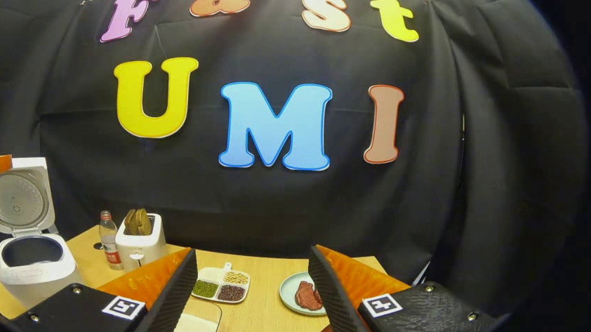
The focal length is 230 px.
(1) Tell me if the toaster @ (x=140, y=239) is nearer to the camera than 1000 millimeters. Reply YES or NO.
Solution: YES
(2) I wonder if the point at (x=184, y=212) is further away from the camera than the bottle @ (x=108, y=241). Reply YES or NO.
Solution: YES
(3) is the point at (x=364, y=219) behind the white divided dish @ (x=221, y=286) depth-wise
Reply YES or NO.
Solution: YES
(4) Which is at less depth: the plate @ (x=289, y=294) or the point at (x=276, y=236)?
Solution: plate @ (x=289, y=294)
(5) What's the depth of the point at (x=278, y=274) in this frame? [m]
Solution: 0.610
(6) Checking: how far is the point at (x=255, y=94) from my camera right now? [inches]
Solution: 26.5
